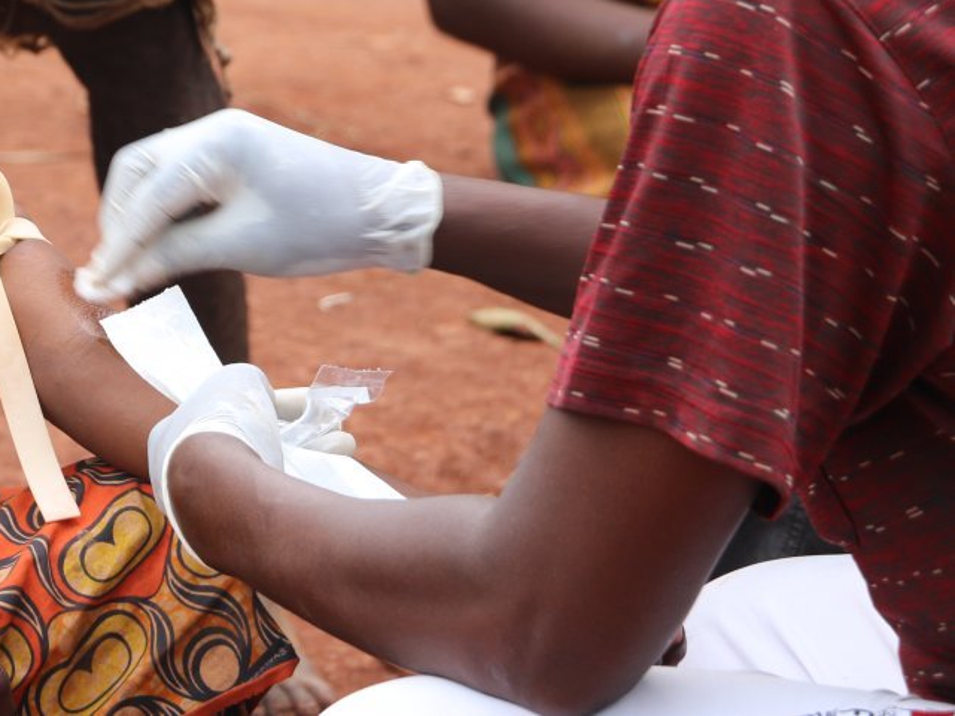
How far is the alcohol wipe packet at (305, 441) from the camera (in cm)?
264.8
